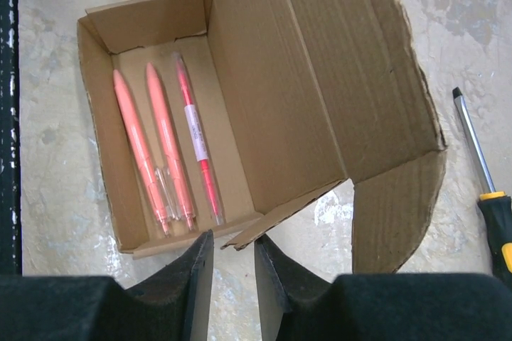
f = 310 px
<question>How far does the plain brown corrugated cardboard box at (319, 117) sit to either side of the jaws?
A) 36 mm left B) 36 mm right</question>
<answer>B) 36 mm right</answer>
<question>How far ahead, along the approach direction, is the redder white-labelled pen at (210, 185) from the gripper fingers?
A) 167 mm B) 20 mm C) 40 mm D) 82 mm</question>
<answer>D) 82 mm</answer>
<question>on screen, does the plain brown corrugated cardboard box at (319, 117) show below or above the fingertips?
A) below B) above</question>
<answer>B) above</answer>
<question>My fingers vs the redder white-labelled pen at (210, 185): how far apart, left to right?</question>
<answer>20 mm left</answer>
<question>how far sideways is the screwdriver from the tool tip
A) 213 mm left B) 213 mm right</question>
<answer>B) 213 mm right</answer>
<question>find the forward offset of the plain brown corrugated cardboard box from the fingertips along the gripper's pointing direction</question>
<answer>23 mm</answer>
